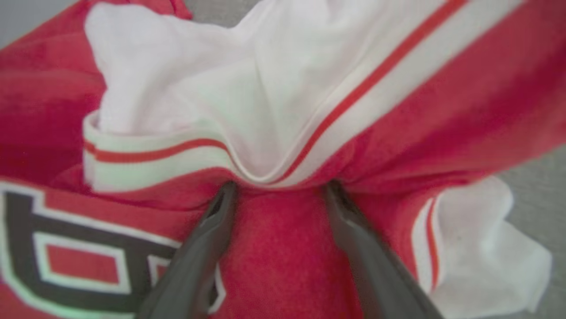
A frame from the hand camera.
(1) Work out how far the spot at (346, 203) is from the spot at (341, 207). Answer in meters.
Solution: 0.006 meters.
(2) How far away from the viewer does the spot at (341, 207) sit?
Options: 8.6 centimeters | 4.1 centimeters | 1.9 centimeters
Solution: 8.6 centimeters
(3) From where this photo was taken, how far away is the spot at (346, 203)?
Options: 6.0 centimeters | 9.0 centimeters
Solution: 9.0 centimeters
